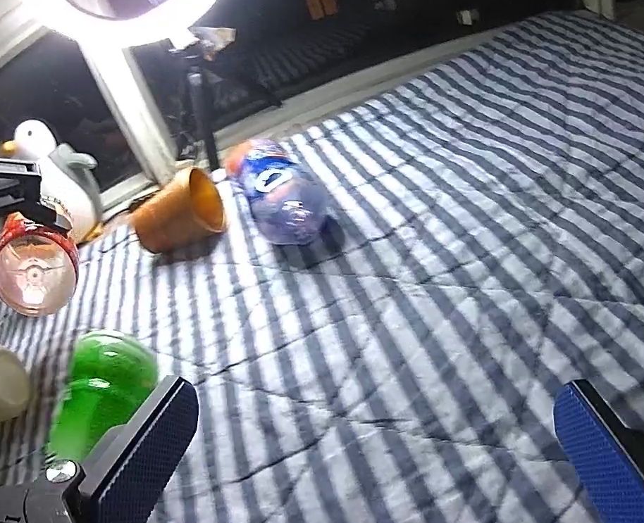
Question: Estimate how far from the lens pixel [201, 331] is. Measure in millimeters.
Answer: 340 mm

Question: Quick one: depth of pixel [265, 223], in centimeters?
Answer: 35.3 cm

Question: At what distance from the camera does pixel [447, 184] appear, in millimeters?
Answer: 366 mm

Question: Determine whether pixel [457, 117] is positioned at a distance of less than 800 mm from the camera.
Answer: Yes

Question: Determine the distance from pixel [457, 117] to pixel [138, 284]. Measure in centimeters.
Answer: 39.2 cm

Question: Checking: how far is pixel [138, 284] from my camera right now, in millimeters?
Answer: 429 mm

